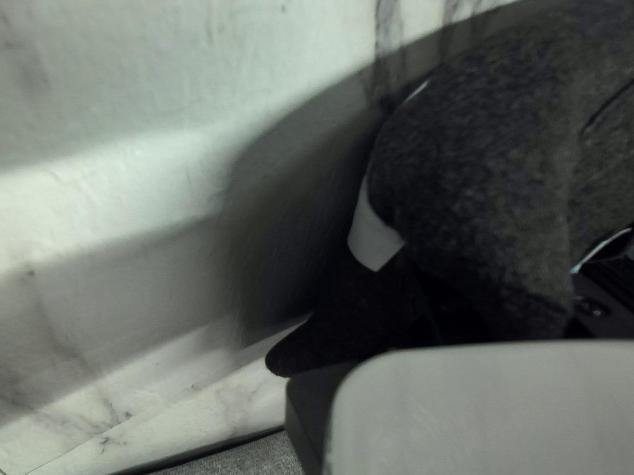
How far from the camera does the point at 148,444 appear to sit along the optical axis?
0.271 meters

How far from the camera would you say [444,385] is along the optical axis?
2.90 inches

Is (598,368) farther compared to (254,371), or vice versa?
(254,371)

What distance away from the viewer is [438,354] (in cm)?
8.0

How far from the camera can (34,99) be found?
97 millimetres

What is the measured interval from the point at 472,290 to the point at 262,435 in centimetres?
35.1

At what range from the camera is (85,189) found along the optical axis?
121 mm

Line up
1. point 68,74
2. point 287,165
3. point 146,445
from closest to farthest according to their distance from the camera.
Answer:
point 68,74 → point 287,165 → point 146,445

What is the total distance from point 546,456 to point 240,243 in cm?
13.9

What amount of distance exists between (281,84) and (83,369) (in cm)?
13.4

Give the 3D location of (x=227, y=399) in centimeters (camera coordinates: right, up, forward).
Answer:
(-5.9, -10.6, 30.1)

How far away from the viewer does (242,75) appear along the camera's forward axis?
5.06 inches

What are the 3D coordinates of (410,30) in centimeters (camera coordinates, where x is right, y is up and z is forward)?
(3.1, 7.0, 16.0)

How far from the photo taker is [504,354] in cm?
8.0

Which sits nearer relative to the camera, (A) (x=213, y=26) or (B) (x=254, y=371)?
(A) (x=213, y=26)

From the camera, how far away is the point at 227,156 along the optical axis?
147 millimetres

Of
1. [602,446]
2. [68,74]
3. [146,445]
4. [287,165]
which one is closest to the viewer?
[602,446]

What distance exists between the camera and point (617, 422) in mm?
68

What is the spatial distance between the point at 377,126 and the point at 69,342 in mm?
143

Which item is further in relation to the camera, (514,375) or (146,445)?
(146,445)

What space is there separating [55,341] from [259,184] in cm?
9.1

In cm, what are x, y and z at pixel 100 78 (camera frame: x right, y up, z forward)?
(-5.0, 3.7, 10.3)

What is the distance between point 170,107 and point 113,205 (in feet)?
0.111
